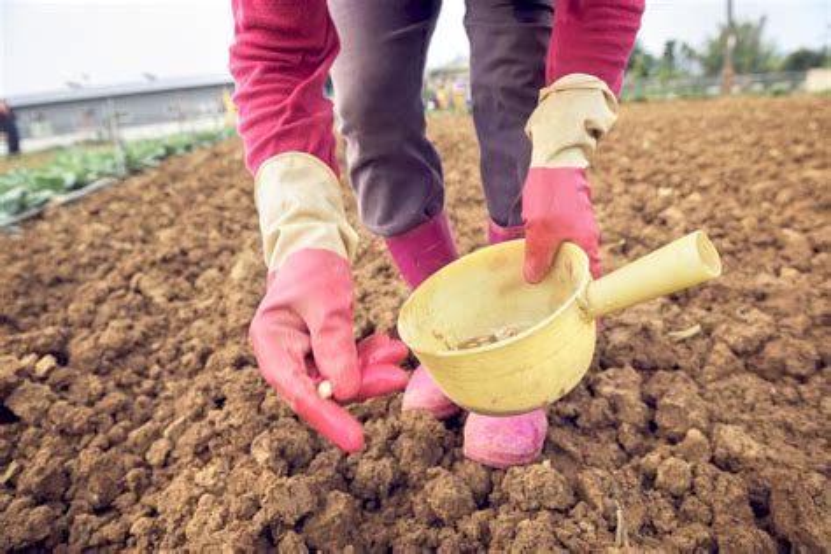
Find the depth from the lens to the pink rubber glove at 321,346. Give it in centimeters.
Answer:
Around 92.8 cm
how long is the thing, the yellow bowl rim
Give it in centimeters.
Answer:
Around 18.7 cm
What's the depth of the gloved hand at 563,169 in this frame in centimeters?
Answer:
Around 100.8 cm
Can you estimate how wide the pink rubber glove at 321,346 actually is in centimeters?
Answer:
Around 13.1 cm
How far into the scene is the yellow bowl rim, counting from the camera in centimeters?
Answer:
Around 87.7 cm
